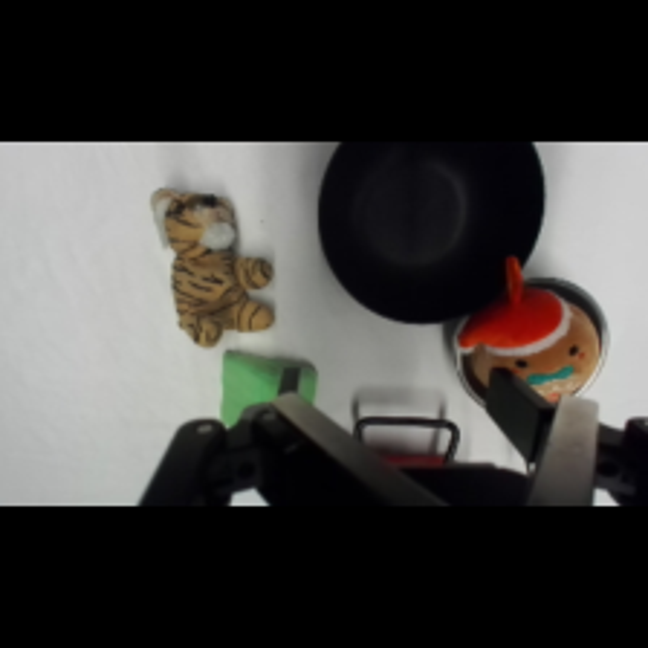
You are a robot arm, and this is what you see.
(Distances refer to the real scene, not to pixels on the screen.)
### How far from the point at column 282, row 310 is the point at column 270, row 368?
60mm

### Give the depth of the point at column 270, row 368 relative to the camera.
344mm

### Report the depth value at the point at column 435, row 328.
356mm

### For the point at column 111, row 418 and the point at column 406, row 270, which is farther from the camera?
the point at column 111, row 418

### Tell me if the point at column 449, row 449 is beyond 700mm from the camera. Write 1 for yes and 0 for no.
0

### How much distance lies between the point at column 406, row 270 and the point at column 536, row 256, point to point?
126mm

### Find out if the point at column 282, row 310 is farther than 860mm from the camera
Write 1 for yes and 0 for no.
0

